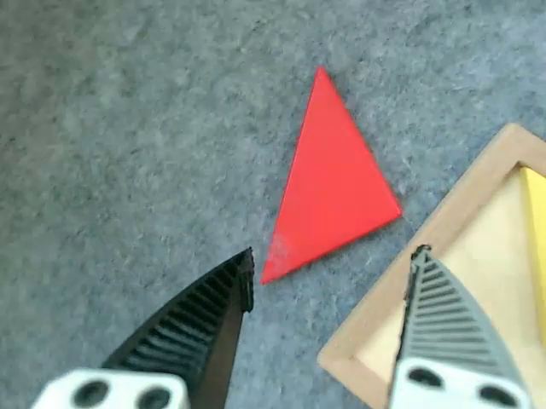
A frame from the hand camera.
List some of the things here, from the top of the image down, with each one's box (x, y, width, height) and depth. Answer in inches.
1. red triangle block: [260, 66, 142, 218], 6.2 in
2. wooden tray: [318, 124, 228, 285], 5.8 in
3. yellow block: [520, 167, 26, 180], 5.4 in

